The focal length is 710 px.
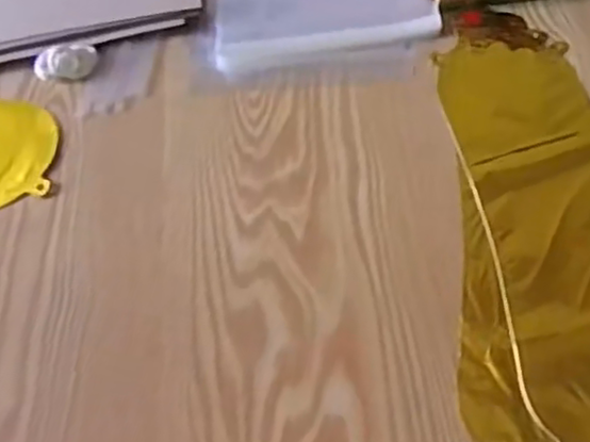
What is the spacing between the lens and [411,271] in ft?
1.709

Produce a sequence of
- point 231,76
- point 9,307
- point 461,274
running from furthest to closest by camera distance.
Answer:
point 231,76
point 9,307
point 461,274

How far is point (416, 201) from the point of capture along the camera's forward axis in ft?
1.799

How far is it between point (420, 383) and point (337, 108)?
0.818ft

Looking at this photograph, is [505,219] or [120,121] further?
[120,121]

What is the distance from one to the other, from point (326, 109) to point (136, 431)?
286mm

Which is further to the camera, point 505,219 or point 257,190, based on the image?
point 257,190

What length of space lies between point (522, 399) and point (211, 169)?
302mm

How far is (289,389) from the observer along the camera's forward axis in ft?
1.630

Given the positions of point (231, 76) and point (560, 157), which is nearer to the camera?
point (560, 157)

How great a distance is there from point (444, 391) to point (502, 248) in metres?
0.112

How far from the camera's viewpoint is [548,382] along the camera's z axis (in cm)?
45.7

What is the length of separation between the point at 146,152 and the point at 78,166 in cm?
5.6

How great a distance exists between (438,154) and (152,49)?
28.7cm

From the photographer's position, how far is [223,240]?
563mm

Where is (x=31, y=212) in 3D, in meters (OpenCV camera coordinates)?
(-0.203, -0.009, 0.614)

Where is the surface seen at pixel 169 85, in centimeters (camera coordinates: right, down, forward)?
(-10.7, -12.1, 65.3)

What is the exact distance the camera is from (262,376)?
1.658 ft

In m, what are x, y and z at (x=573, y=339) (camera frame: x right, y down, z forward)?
(0.190, 0.082, 0.467)

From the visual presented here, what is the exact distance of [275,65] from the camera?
0.645 m

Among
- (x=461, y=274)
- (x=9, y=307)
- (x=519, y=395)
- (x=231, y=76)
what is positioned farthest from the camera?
(x=231, y=76)

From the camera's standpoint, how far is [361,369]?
491mm

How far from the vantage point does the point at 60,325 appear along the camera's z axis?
1.829 ft
